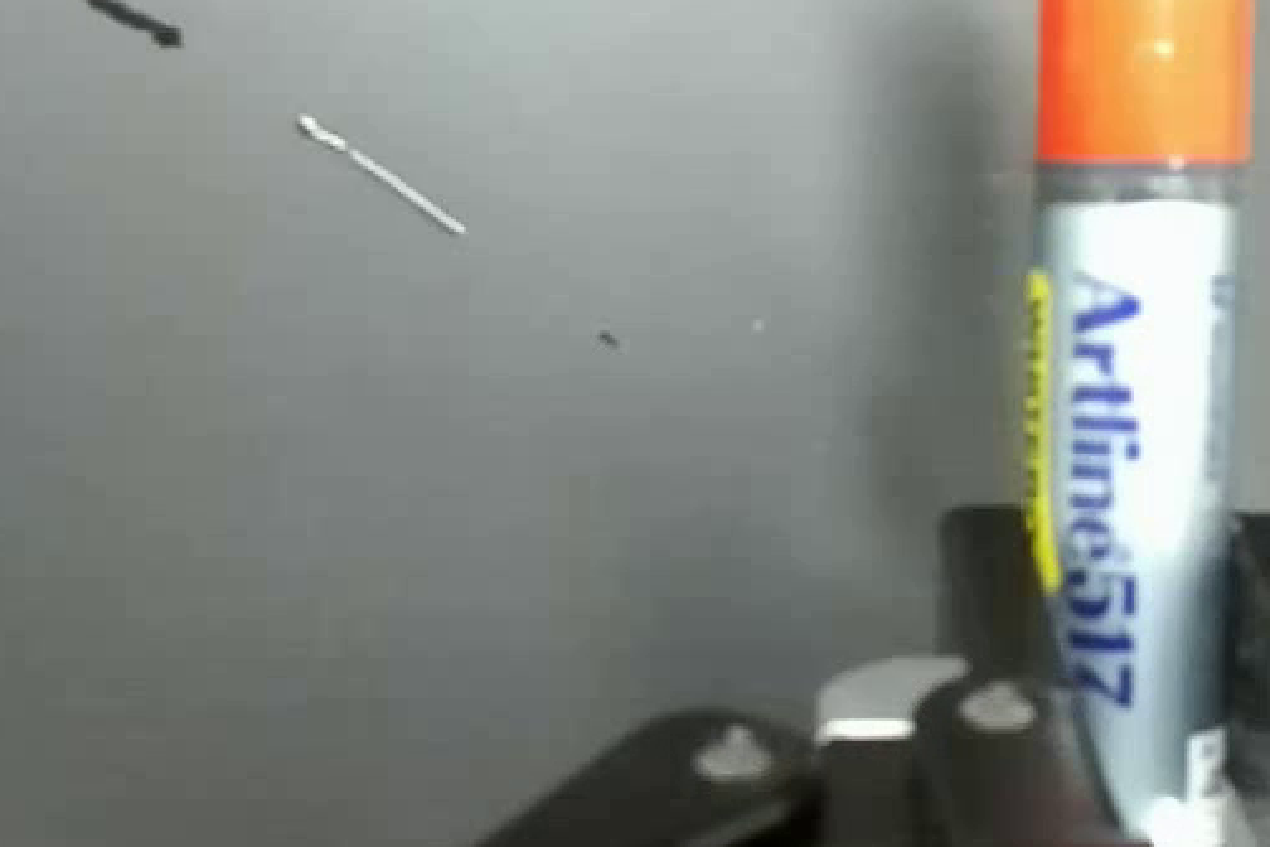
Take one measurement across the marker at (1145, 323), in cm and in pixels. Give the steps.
Real span ≈ 1.7 cm
Opposite edges: (1030, 319), (1231, 326)
Span in the image = √((1231 − 1030)² + (326 − 319)²) = 201 px
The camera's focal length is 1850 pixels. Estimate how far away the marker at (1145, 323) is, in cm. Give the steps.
Distance from the camera = focal length × real span / span in the image = 1850 × 1.7 / 201 = 15.6 cm
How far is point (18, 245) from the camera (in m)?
0.21
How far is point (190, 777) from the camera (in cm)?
21.0
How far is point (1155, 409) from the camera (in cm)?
15.7
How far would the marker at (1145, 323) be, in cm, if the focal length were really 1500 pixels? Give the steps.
Distance from the camera = focal length × real span / span in the image = 1500 × 1.7 / 201 = 12.7 cm
